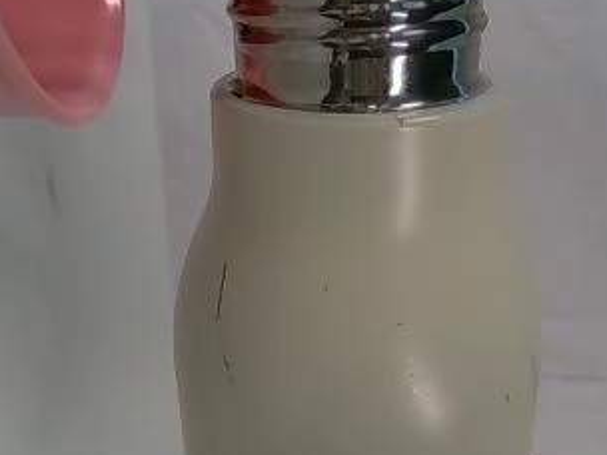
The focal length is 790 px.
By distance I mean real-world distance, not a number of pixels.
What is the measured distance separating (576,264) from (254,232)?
1.431 ft

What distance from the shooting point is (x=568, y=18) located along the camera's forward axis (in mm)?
526

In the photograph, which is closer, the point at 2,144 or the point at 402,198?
the point at 402,198

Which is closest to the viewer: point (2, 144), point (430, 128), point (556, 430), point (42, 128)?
point (430, 128)

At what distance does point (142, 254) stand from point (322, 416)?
317mm

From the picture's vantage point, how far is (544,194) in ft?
1.717

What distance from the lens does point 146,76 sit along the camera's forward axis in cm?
46.7

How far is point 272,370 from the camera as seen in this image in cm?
13.1

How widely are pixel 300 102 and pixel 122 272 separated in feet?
0.960

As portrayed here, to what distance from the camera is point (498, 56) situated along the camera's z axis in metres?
0.529

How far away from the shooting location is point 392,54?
118 millimetres

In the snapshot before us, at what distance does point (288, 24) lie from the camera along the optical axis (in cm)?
12.0

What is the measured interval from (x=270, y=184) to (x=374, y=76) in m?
0.024

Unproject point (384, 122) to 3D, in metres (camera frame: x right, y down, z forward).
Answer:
(0.012, -0.016, 0.120)

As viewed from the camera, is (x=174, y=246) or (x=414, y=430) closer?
(x=414, y=430)

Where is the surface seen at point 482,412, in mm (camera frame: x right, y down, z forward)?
(31, 32, 135)

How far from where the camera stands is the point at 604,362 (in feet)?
1.709

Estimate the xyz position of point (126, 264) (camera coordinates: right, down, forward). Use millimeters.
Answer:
(-90, 19, 405)

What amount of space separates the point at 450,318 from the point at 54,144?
0.242m

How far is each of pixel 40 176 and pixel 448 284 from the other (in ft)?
0.743

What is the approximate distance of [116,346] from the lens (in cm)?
37.9

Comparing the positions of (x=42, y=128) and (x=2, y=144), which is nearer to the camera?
(x=2, y=144)

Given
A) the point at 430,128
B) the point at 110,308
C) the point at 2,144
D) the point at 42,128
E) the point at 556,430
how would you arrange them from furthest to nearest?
the point at 556,430 > the point at 110,308 > the point at 42,128 > the point at 2,144 > the point at 430,128
